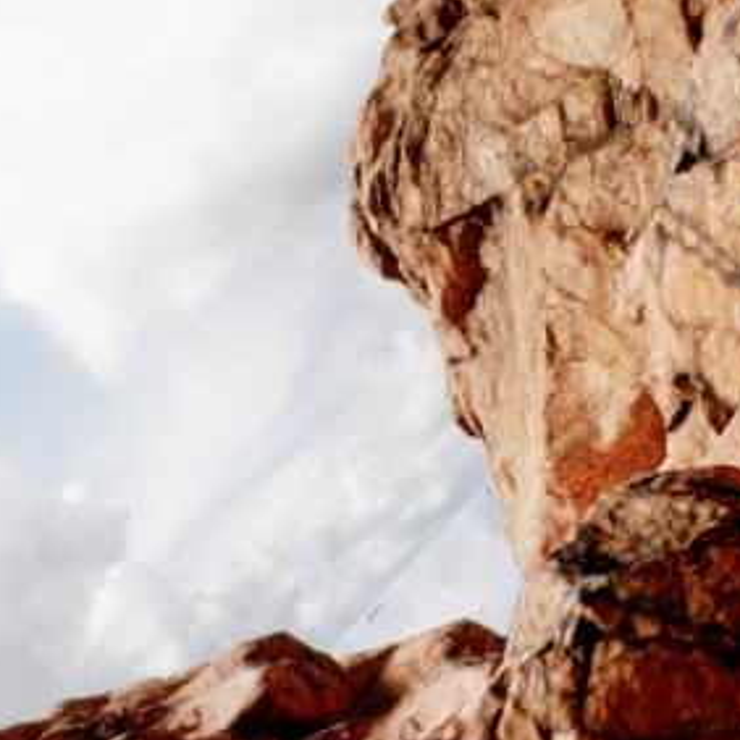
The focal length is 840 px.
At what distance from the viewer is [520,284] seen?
3108 cm

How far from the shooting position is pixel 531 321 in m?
30.2

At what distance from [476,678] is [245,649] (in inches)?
832

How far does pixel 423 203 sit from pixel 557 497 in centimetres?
1407

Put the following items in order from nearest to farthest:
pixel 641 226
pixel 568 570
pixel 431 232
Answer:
pixel 568 570, pixel 641 226, pixel 431 232

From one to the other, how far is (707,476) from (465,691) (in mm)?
35591

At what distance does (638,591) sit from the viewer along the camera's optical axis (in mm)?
8375

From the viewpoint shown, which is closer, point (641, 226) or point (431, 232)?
point (641, 226)

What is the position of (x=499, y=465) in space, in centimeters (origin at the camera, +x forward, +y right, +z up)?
(3451, 563, -407)

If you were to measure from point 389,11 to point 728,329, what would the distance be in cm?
3147

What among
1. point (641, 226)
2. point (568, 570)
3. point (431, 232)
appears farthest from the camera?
point (431, 232)

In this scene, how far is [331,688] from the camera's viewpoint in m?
54.1

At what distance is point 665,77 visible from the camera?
27153 mm

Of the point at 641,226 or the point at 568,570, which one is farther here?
the point at 641,226

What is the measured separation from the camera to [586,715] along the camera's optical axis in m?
7.71

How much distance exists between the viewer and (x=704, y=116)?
1787 cm

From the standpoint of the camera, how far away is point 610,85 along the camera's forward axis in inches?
1123

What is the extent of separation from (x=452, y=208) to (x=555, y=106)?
654 cm

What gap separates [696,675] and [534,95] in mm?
26954

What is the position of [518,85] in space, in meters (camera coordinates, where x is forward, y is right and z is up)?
(31.65, 5.75, 10.36)

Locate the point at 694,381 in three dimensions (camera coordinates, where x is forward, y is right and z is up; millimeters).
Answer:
(18595, 7615, -273)

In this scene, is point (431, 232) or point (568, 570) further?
point (431, 232)

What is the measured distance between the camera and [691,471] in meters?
10.9
